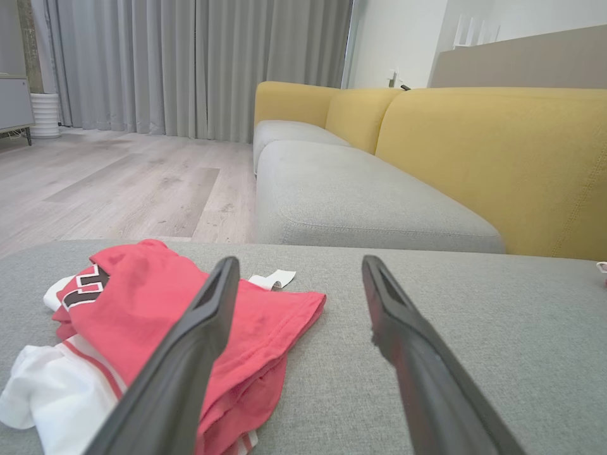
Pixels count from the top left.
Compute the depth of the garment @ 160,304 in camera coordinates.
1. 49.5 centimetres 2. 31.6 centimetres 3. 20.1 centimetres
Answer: 3.
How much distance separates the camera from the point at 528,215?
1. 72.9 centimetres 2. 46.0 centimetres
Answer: 1.
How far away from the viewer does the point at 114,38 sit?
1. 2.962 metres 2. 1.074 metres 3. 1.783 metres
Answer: 1.
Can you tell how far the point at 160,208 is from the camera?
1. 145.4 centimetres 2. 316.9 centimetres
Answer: 1.
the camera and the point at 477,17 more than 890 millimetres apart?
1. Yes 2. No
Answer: 1.
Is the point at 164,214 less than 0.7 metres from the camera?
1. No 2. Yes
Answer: 1.
